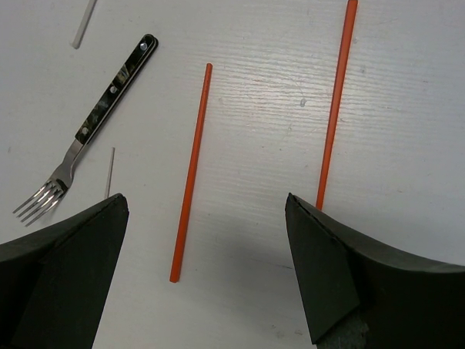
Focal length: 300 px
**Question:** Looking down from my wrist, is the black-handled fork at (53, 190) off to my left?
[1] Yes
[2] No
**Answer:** 1

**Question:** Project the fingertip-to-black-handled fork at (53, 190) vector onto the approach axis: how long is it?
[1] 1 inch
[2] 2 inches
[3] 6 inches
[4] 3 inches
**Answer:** 4

